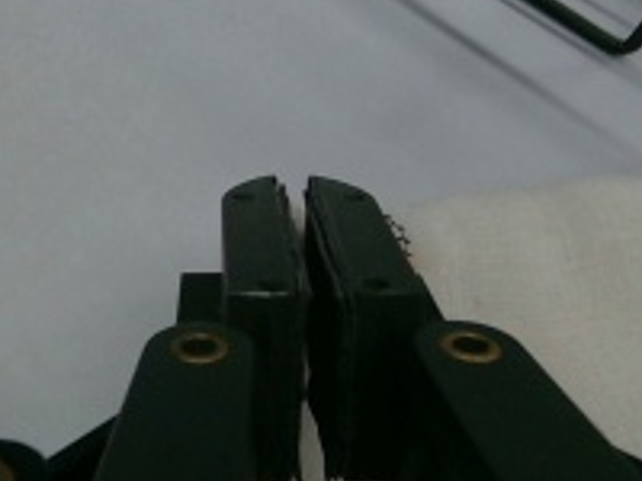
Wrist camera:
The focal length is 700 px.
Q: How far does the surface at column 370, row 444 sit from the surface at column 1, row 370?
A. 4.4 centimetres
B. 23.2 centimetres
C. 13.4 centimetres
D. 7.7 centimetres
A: D. 7.7 centimetres
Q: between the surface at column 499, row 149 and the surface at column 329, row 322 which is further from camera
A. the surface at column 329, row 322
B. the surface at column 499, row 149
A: B. the surface at column 499, row 149
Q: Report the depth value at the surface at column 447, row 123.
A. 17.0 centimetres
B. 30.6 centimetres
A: A. 17.0 centimetres
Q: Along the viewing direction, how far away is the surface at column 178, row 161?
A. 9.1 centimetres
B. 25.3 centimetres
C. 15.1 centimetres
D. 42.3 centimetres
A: C. 15.1 centimetres
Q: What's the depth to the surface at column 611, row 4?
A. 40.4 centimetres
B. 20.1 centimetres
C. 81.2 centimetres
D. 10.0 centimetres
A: B. 20.1 centimetres
